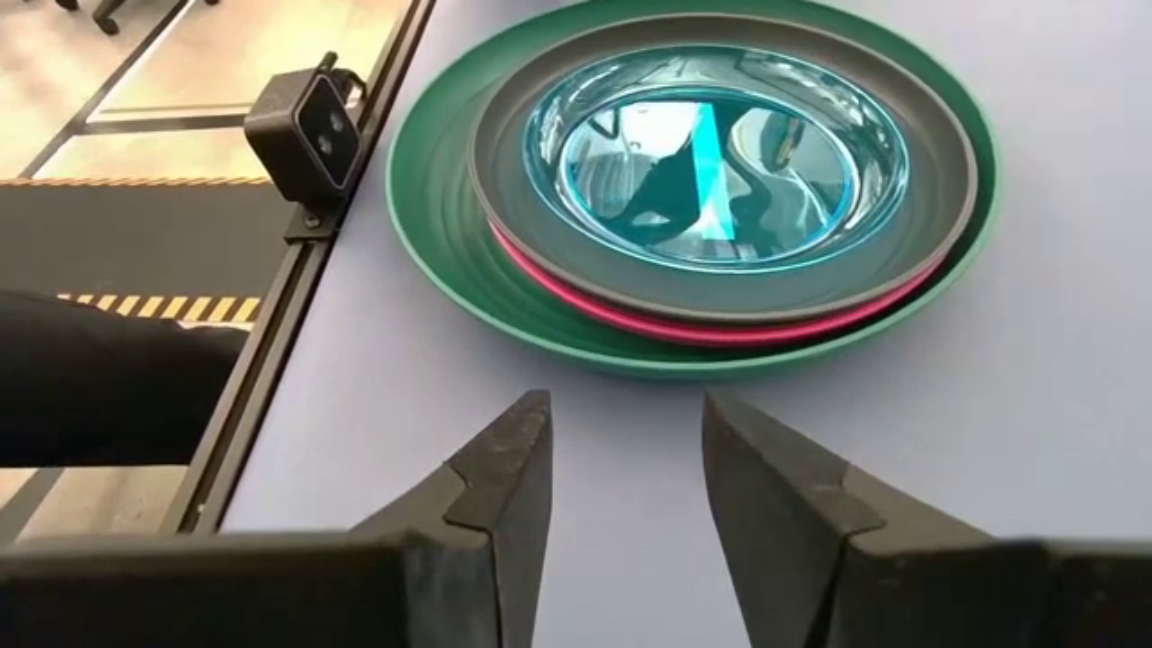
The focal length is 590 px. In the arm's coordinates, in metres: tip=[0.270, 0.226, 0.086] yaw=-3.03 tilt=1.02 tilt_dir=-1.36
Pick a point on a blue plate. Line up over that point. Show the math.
Blue plate: pixel (722, 153)
Where the gripper would land: (652, 562)
Offset right in the picture ≈ 0.045 m
Offset up in the picture ≈ 0.169 m
Picture right, in the arm's axes = (cos(yaw), sin(yaw)) = (cos(-3.03), sin(-3.03)) = (-0.994, -0.111)
Picture up, in the arm's axes = (-sin(yaw), cos(yaw)) = (0.111, -0.994)
Move = offset right × picture right + offset up × picture up = 0.045 × (-0.994, -0.111) + 0.169 × (0.111, -0.994) = (-0.026, -0.173) m
Goal = tip + move = (0.270, 0.226) + (-0.026, -0.173) = (0.244, 0.053) m
Distance to move = √((-0.026)² + (-0.173)²) = 0.175 m
Already lined up (within 0.02 m)? 0.175 ≥ 0.02, so no
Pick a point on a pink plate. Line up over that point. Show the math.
Pink plate: pixel (699, 333)
Where the gripper would land: (652, 562)
Offset right in the picture ≈ 0.021 m
Offset up in the picture ≈ 0.062 m
Picture right, in the arm's axes = (cos(yaw), sin(yaw)) = (cos(-3.03), sin(-3.03)) = (-0.994, -0.111)
Picture up, in the arm's axes = (-sin(yaw), cos(yaw)) = (0.111, -0.994)
Move = offset right × picture right + offset up × picture up = 0.021 × (-0.994, -0.111) + 0.062 × (0.111, -0.994) = (-0.014, -0.064) m
Goal = tip + move = (0.270, 0.226) + (-0.014, -0.064) = (0.256, 0.162) m
Distance to move = √((-0.014)² + (-0.064)²) = 0.066 m
Already lined up (within 0.02 m)? 0.066 ≥ 0.02, so no
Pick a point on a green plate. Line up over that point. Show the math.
Green plate: pixel (450, 234)
Where the gripper would land: (652, 562)
Offset right in the picture ≈ -0.076 m
Offset up in the picture ≈ 0.131 m
Picture right, in the arm's axes = (cos(yaw), sin(yaw)) = (cos(-3.03), sin(-3.03)) = (-0.994, -0.111)
Picture up, in the arm's axes = (-sin(yaw), cos(yaw)) = (0.111, -0.994)
Move = offset right × picture right + offset up × picture up = -0.076 × (-0.994, -0.111) + 0.131 × (0.111, -0.994) = (0.090, -0.122) m
Goal = tip + move = (0.270, 0.226) + (0.090, -0.122) = (0.360, 0.104) m
Distance to move = √(0.090² + (-0.122)²) = 0.152 m
Already lined up (within 0.02 m)? 0.152 ≥ 0.02, so no
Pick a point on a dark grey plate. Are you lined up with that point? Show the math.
Dark grey plate: pixel (936, 198)
Where the gripper would land: (652, 562)
Offset right in the picture ≈ 0.118 m
Offset up in the picture ≈ 0.122 m
Picture right, in the arm's axes = (cos(yaw), sin(yaw)) = (cos(-3.03), sin(-3.03)) = (-0.994, -0.111)
Picture up, in the arm's axes = (-sin(yaw), cos(yaw)) = (0.111, -0.994)
Move = offset right × picture right + offset up × picture up = 0.118 × (-0.994, -0.111) + 0.122 × (0.111, -0.994) = (-0.104, -0.134) m
Goal = tip + move = (0.270, 0.226) + (-0.104, -0.134) = (0.166, 0.092) m
Distance to move = √((-0.104)² + (-0.134)²) = 0.170 m
Lined up (within 0.02 m)? 0.170 ≥ 0.02, so no
